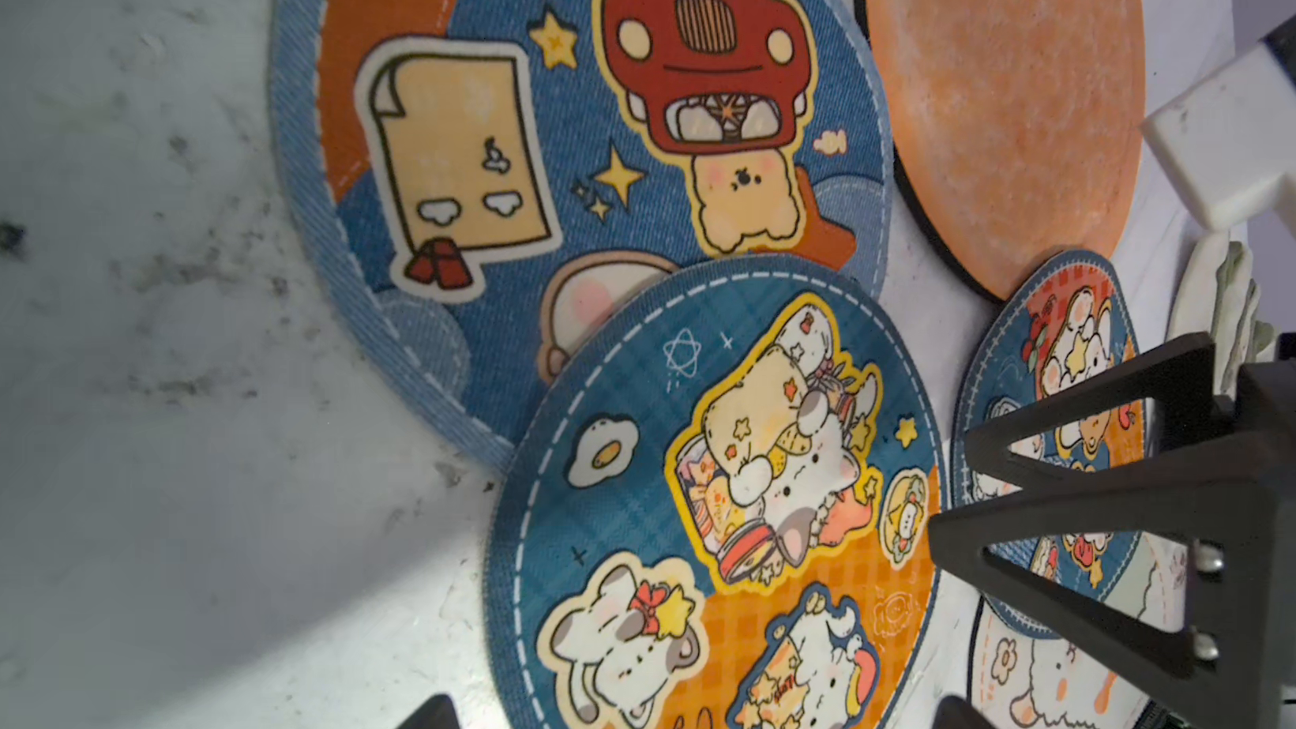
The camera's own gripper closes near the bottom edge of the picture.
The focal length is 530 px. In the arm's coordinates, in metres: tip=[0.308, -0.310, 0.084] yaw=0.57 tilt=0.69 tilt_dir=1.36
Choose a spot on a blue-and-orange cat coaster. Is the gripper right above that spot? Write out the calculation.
Blue-and-orange cat coaster: pixel (712, 549)
Going straight down, the gripper lands at: (595, 616)
Gap right in the image: about 0.038 m
Gap up in the image: about 0.013 m
Image right, in the arm's axes = (cos(yaw), sin(yaw)) = (cos(0.57), sin(0.57)) = (0.842, 0.540)
Image up, in the arm's axes = (-sin(yaw), cos(yaw)) = (-0.540, 0.842)
Move = gap right * image right + gap up * image up = 0.038 * (0.842, 0.540) + 0.013 * (-0.540, 0.842) = (0.025, 0.031) m
Goal = tip + move = (0.308, -0.310) + (0.025, 0.031) = (0.333, -0.279) m
Distance to move = sqrt(0.025^2 + 0.031^2) = 0.040 m
Lined up (within 0.02 m)? 0.040 >= 0.02, so no
